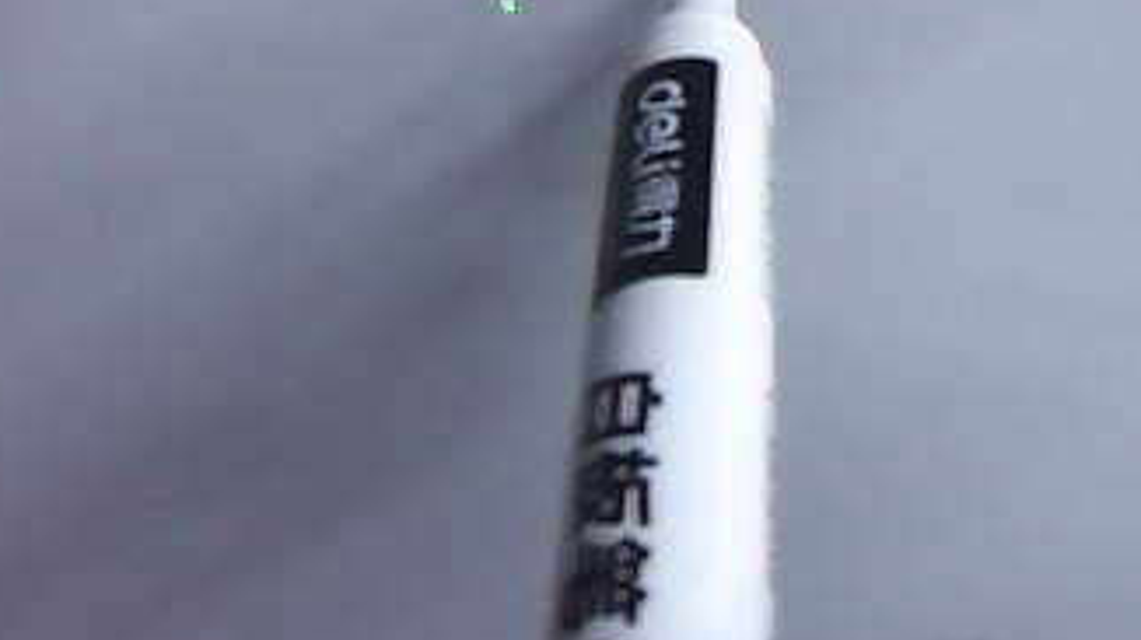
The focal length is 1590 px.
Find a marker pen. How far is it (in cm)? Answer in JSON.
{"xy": [659, 634], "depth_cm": 9.5}
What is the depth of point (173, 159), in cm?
20.0
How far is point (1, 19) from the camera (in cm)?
19.7
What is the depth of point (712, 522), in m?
0.102
